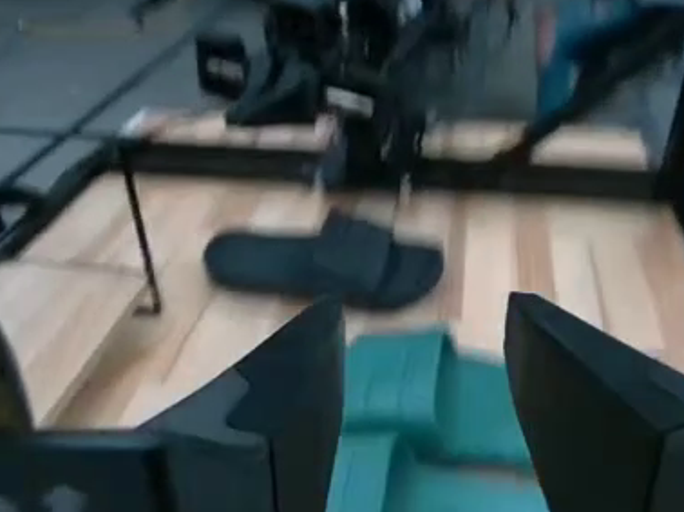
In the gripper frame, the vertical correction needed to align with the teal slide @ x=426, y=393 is 203 mm down.
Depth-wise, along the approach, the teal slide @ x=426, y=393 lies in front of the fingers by 251 mm.
